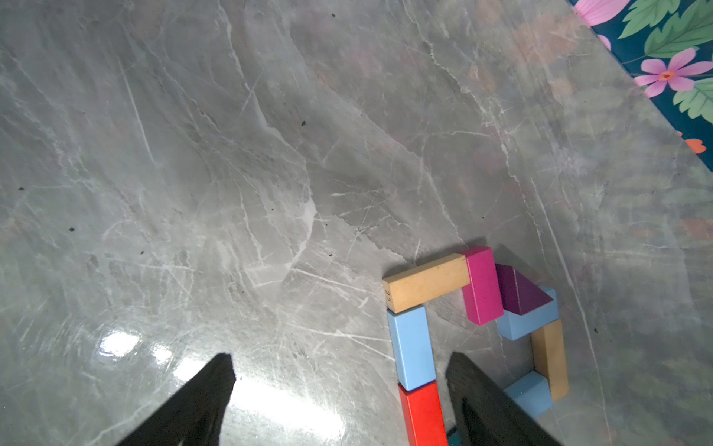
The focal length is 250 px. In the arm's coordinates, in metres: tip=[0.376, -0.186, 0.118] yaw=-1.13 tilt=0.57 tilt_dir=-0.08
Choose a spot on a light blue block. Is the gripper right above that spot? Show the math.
Light blue block: pixel (409, 336)
Where the gripper would land: (305, 294)
Error right in the image ≈ 0.082 m
Error up in the image ≈ -0.034 m
Image right, in the arm's axes = (cos(yaw), sin(yaw)) = (cos(-1.13), sin(-1.13)) = (0.427, -0.904)
Image up, in the arm's axes = (-sin(yaw), cos(yaw)) = (0.904, 0.427)
Move = error right · image right + error up · image up = 0.082 · (0.427, -0.904) + (-0.034) · (0.904, 0.427) = (0.004, -0.089) m
Goal = tip + move = (0.376, -0.186) + (0.004, -0.089) = (0.380, -0.275) m
Length of the move = √(0.004² + (-0.089)²) = 0.089 m
Lined up (within 0.02 m)? 0.089 ≥ 0.02, so no
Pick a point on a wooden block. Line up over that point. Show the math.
Wooden block: pixel (417, 285)
Where the gripper would land: (305, 294)
Error right in the image ≈ 0.089 m
Error up in the image ≈ 0.004 m
Image right, in the arm's axes = (cos(yaw), sin(yaw)) = (cos(-1.13), sin(-1.13)) = (0.427, -0.904)
Image up, in the arm's axes = (-sin(yaw), cos(yaw)) = (0.904, 0.427)
Move = error right · image right + error up · image up = 0.089 · (0.427, -0.904) + 0.004 · (0.904, 0.427) = (0.042, -0.079) m
Goal = tip + move = (0.376, -0.186) + (0.042, -0.079) = (0.418, -0.265) m
Length of the move = √(0.042² + (-0.079)²) = 0.089 m
Lined up to begin with (within 0.02 m)? 0.089 ≥ 0.02, so no
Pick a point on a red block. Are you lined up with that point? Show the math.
Red block: pixel (419, 401)
Where the gripper would land: (305, 294)
Error right in the image ≈ 0.092 m
Error up in the image ≈ -0.086 m
Image right, in the arm's axes = (cos(yaw), sin(yaw)) = (cos(-1.13), sin(-1.13)) = (0.427, -0.904)
Image up, in the arm's axes = (-sin(yaw), cos(yaw)) = (0.904, 0.427)
Move = error right · image right + error up · image up = 0.092 · (0.427, -0.904) + (-0.086) · (0.904, 0.427) = (-0.038, -0.120) m
Goal = tip + move = (0.376, -0.186) + (-0.038, -0.120) = (0.338, -0.306) m
Length of the move = √((-0.038)² + (-0.120)²) = 0.126 m
Lined up (within 0.02 m)? 0.126 ≥ 0.02, so no
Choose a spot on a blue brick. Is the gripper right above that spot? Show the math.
Blue brick: pixel (528, 391)
Where the gripper would land: (305, 294)
Error right in the image ≈ 0.213 m
Error up in the image ≈ -0.098 m
Image right, in the arm's axes = (cos(yaw), sin(yaw)) = (cos(-1.13), sin(-1.13)) = (0.427, -0.904)
Image up, in the arm's axes = (-sin(yaw), cos(yaw)) = (0.904, 0.427)
Move = error right · image right + error up · image up = 0.213 · (0.427, -0.904) + (-0.098) · (0.904, 0.427) = (0.002, -0.234) m
Goal = tip + move = (0.376, -0.186) + (0.002, -0.234) = (0.378, -0.420) m
Length of the move = √(0.002² + (-0.234)²) = 0.234 m
Lined up (within 0.02 m)? 0.234 ≥ 0.02, so no
